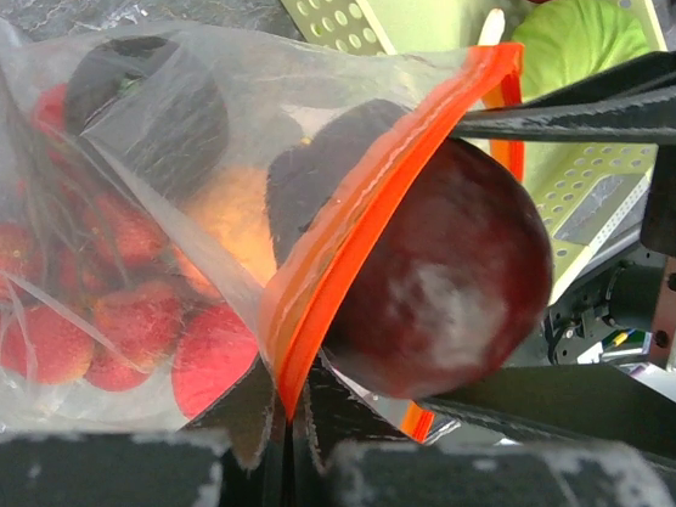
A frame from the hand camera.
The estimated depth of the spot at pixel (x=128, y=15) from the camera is two hundred ninety millimetres.
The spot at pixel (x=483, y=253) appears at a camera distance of one hundred thirty-five millimetres.
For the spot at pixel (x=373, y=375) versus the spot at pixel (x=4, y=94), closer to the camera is the spot at pixel (x=373, y=375).
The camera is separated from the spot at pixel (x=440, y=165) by one hundred forty millimetres.
